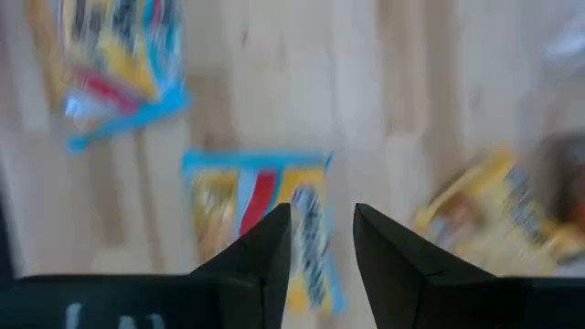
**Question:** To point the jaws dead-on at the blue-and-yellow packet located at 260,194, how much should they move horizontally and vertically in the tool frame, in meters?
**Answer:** 0.046 m left, 0.056 m down.

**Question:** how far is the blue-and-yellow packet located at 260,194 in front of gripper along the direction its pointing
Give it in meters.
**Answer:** 0.134 m.

